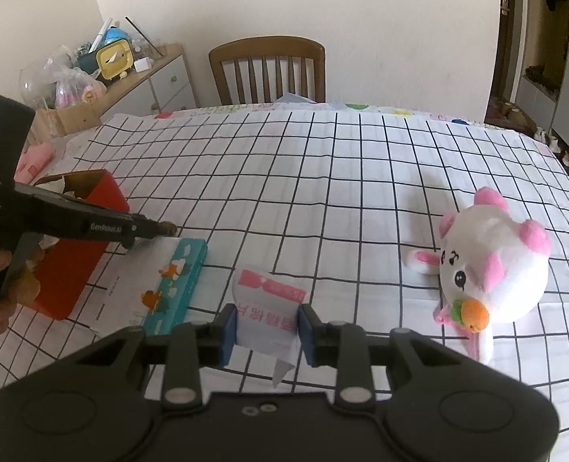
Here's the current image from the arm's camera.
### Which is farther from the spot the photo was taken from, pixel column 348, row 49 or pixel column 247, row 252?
pixel column 348, row 49

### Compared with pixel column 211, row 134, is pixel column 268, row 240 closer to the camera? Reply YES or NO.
YES

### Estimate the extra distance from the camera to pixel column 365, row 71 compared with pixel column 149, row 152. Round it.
57cm

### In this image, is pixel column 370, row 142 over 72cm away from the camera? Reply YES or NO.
NO

